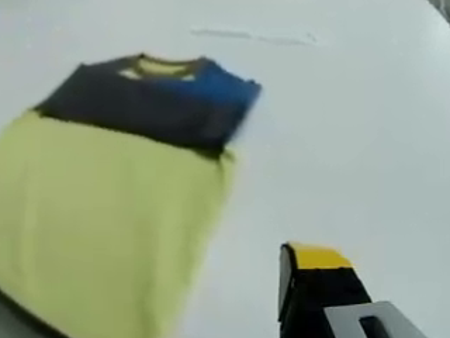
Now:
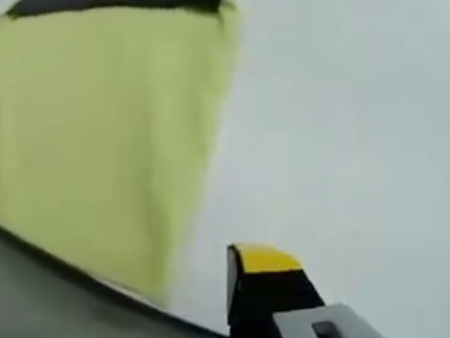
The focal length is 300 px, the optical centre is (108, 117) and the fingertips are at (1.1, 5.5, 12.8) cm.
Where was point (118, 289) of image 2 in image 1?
out of view
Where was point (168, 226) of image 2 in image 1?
[156, 330]
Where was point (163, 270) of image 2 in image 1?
out of view
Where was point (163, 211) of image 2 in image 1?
[154, 319]
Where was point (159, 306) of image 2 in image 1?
out of view
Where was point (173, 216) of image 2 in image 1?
[161, 325]
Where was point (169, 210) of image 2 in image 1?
[158, 320]
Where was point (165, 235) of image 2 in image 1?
[154, 335]
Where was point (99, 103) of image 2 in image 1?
[112, 223]
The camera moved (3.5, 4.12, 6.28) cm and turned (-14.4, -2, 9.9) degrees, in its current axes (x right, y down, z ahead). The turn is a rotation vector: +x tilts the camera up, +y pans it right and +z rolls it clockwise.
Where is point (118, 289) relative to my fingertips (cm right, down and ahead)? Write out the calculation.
In image 1: out of view, so can't triangulate
Depth by eye ≈ 15.4 cm
Right of the camera ≈ 0.6 cm
Down from the camera ≈ 10.0 cm
From the fingertips = (right, down, depth) − fingertips = (0.6, 10.0, 15.4) − (1.1, 5.5, 12.8) = (-0.5, 4.5, 2.6) cm
Between the fingers? no
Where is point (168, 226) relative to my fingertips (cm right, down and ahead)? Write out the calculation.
In image 1: (156, 330)
Lens distortion: too large to triangulate
Depth by eye ≈ 15.8 cm
Right of the camera ≈ 3.3 cm
Down from the camera ≈ 6.1 cm
From the fingertips = (right, down, depth) − fingertips = (3.3, 6.1, 15.8) − (1.1, 5.5, 12.8) = (2.2, 0.6, 3.0) cm
Between the fingers? no
